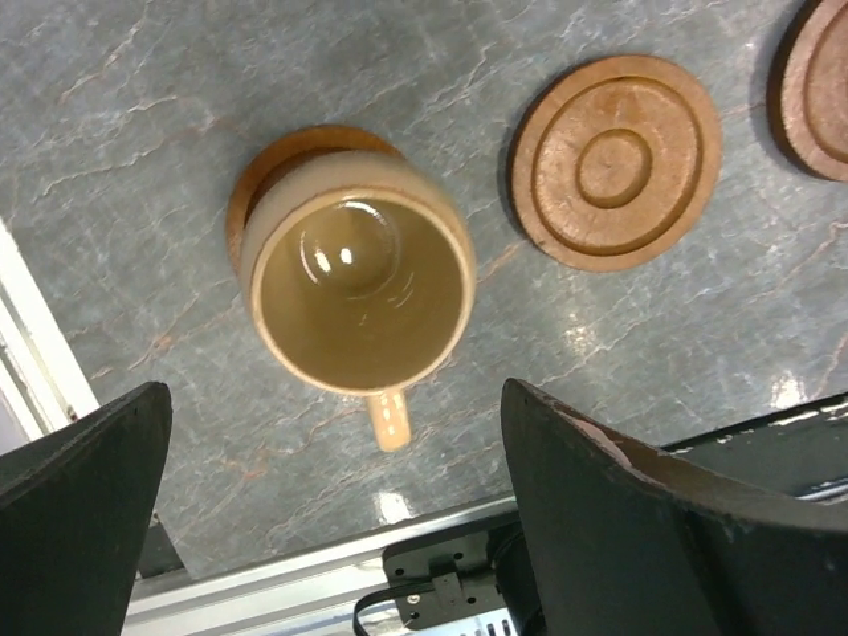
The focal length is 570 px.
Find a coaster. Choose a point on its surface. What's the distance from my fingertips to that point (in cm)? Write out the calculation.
Where the fingertips would meet: pixel (332, 391), depth ≈ 14.9 cm
Coaster: pixel (618, 139), depth ≈ 29.3 cm
Forward = object depth - fingertip depth = 29.3 - 14.9 = 14.4 cm
Right of the fingertips ≈ 14.5 cm
Down from the fingertips ≈ -11.1 cm
Straight-line distance = √(forward² + right² + down²) = √(14.4² + 14.5² + (-11.1)²) = 23.3 cm
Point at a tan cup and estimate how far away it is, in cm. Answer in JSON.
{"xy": [353, 257], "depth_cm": 30.0}
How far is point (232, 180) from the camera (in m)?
0.299
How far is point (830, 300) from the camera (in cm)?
33.5
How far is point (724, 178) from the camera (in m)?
0.308
